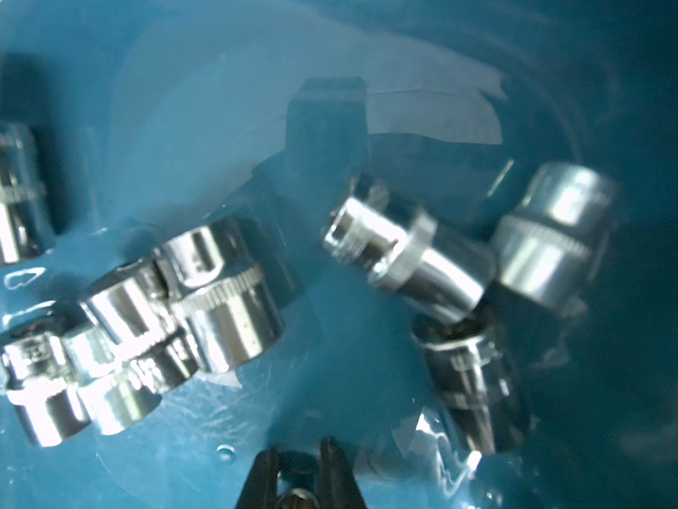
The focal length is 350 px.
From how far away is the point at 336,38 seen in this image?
2.69 inches

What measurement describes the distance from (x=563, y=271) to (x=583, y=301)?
1.8 cm

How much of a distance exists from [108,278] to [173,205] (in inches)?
0.79

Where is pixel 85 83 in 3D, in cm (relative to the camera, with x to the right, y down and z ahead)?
(-5.2, -3.3, 6.7)

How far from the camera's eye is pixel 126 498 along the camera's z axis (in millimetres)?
98

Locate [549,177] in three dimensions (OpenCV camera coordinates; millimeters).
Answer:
(38, -13, 71)

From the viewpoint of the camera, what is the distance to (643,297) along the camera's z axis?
73 mm

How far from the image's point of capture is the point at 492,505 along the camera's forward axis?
0.095m

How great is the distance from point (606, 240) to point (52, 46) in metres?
0.116

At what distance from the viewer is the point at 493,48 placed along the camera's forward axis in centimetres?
7.0

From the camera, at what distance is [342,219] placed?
0.064 m

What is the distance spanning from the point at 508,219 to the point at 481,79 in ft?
0.082

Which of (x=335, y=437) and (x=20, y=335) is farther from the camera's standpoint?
(x=335, y=437)

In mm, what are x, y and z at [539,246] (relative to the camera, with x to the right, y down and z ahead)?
(35, -1, 68)

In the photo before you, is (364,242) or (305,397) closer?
(364,242)

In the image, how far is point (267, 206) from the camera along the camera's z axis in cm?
7.6

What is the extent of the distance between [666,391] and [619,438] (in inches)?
0.48

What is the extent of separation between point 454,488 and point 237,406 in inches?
2.42

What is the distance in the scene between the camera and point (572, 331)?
0.082 m

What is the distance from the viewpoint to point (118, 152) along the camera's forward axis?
71 mm
